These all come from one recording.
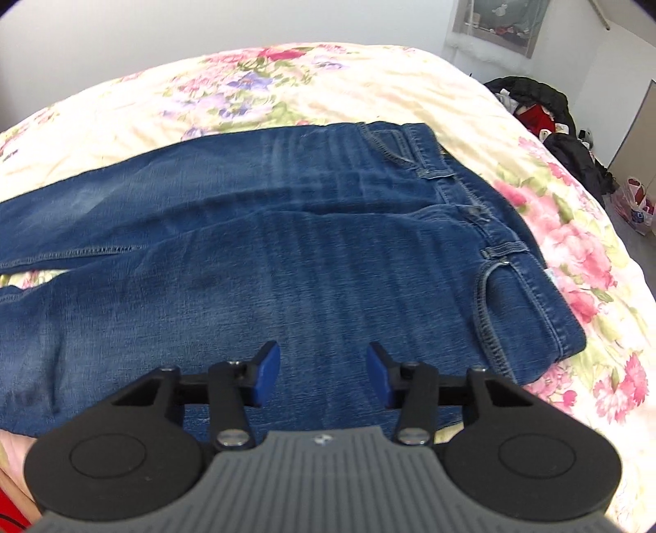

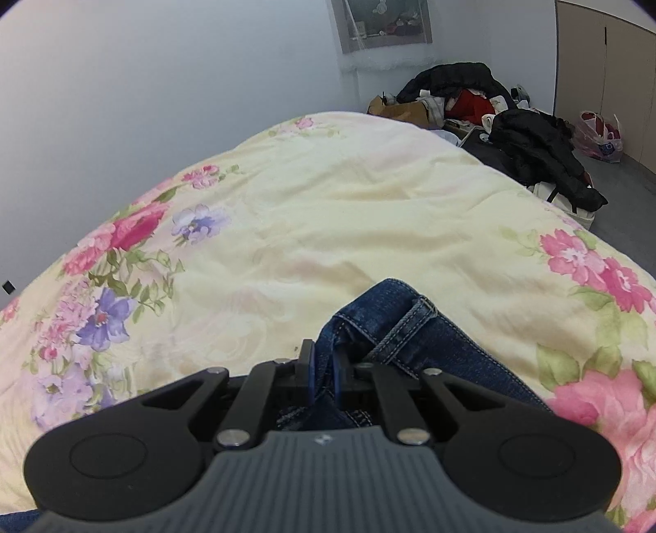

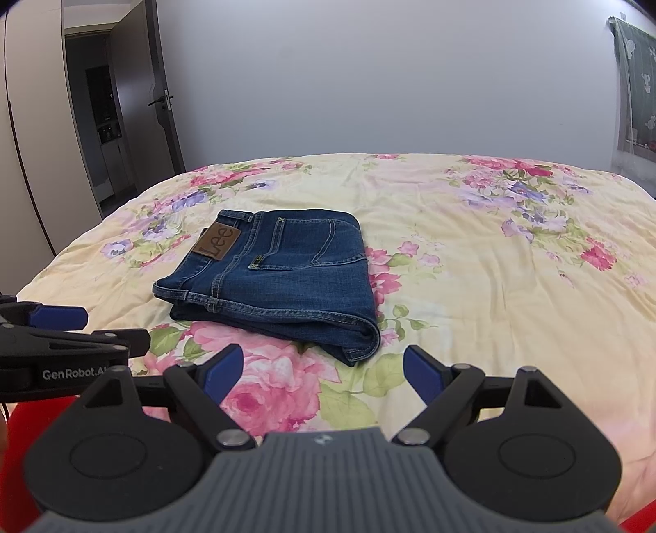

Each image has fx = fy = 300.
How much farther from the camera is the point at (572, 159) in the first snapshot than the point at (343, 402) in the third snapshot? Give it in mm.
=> 892 mm
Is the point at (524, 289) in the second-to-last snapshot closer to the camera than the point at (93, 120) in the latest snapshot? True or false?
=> true
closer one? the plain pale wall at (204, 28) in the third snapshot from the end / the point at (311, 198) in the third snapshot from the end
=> the point at (311, 198) in the third snapshot from the end
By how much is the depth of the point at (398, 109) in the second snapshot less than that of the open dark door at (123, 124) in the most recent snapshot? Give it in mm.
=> 529 mm
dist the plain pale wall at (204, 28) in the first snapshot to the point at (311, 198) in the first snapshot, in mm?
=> 1755 mm
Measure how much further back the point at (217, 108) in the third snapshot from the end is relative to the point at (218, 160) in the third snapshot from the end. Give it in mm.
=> 85 mm
